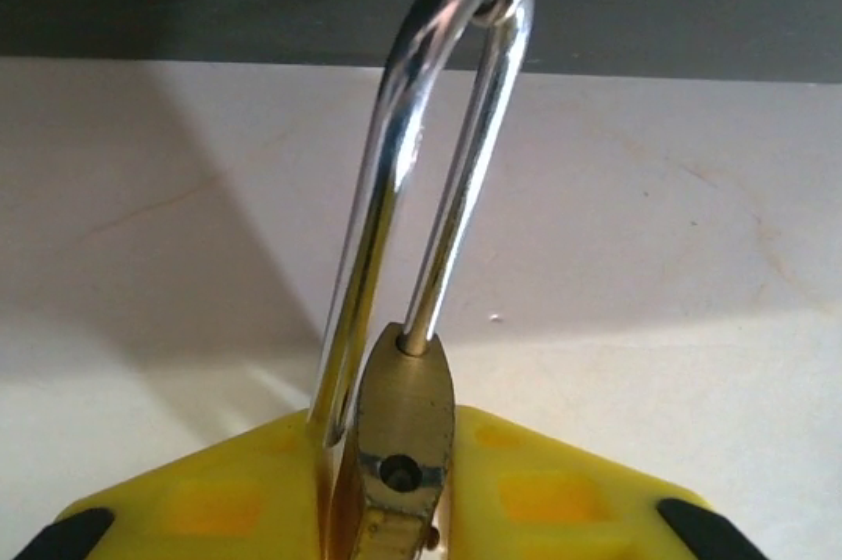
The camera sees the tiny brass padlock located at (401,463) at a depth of 2.8 inches.
